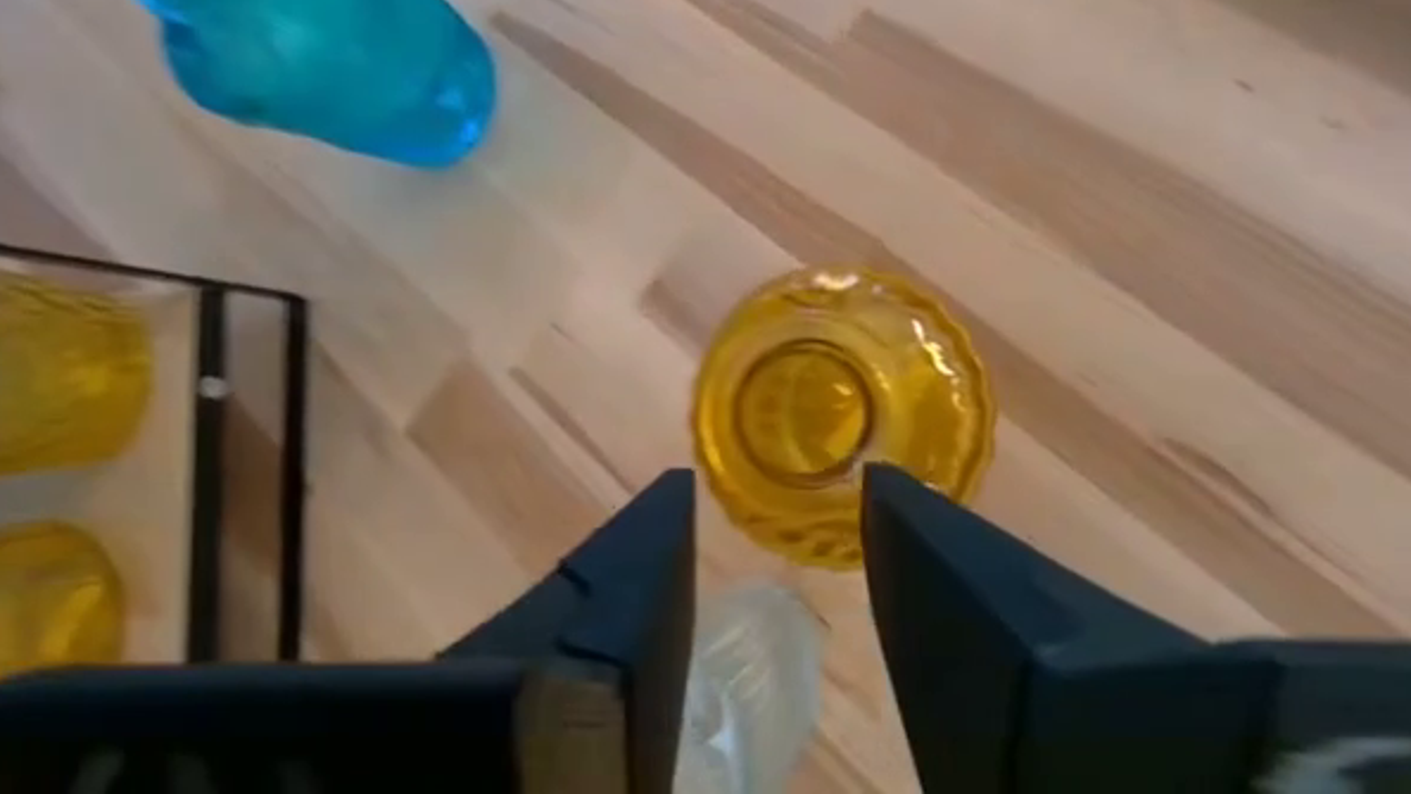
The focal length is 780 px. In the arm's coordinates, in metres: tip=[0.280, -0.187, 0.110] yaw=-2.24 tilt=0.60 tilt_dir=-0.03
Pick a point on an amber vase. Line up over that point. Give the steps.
Amber vase: at (837, 410)
Where the gripper would land: (820, 490)
Offset right in the image: about 0.003 m
Offset up in the image: about 0.014 m
Image right, in the arm's axes = (cos(yaw), sin(yaw)) = (cos(-2.24), sin(-2.24)) = (-0.620, -0.784)
Image up, in the arm's axes = (-sin(yaw), cos(yaw)) = (0.784, -0.620)
Move = offset right * image right + offset up * image up = 0.003 * (-0.620, -0.784) + 0.014 * (0.784, -0.620) = (0.009, -0.011) m
Goal = tip + move = (0.280, -0.187) + (0.009, -0.011) = (0.289, -0.198) m
Length of the move = sqrt(0.009^2 + (-0.011)^2) = 0.014 m
Lined up already (within 0.02 m)? 0.014 < 0.02, so yes
